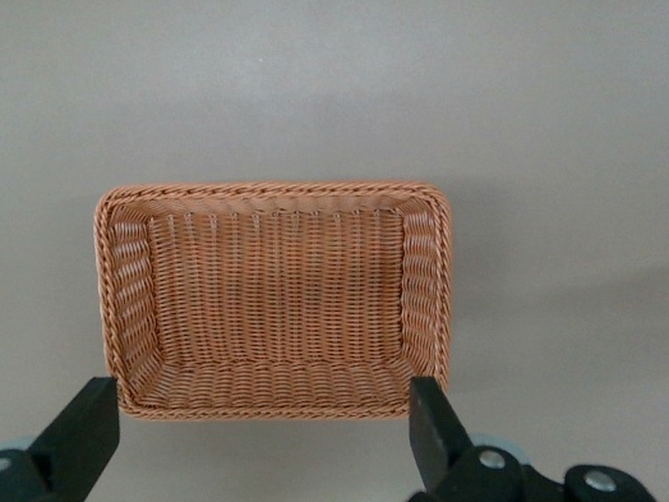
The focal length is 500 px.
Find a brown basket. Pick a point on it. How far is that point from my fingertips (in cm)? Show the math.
Where the fingertips would meet: pixel (265, 388), depth ≈ 16.4 cm
Brown basket: pixel (262, 300), depth ≈ 54.2 cm
Forward = object depth - fingertip depth = 54.2 - 16.4 = 37.8 cm
Right of the fingertips ≈ -2.7 cm
Down from the fingertips ≈ 4.7 cm
Straight-line distance = √(forward² + right² + down²) = √(37.8² + (-2.7)² + 4.7²) = 38.2 cm
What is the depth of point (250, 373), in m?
0.541
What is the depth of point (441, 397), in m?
0.134
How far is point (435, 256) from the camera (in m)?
0.478
